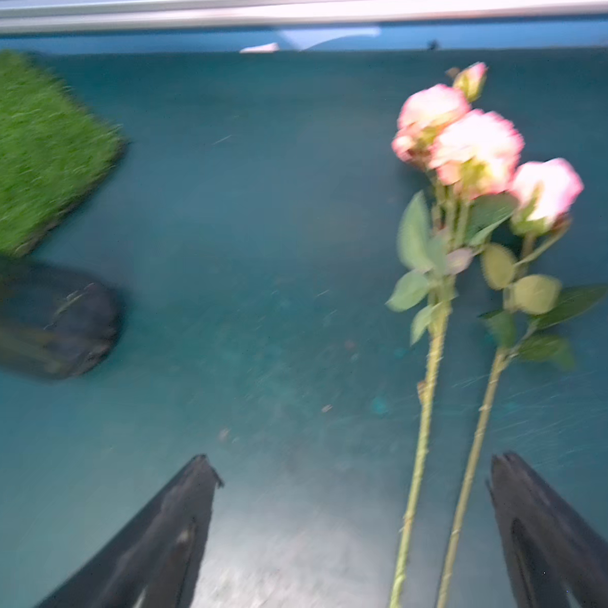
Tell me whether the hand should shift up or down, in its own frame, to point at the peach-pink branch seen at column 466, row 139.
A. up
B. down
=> A.
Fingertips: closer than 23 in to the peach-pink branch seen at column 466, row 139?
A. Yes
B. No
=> A.
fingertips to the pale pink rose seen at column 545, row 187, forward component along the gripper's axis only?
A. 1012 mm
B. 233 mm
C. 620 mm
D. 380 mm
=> B.
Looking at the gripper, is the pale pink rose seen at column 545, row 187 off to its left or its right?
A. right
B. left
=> A.
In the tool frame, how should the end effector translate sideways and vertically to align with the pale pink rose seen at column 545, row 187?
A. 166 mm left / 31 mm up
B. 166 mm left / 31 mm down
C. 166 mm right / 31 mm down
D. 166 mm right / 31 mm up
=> D.
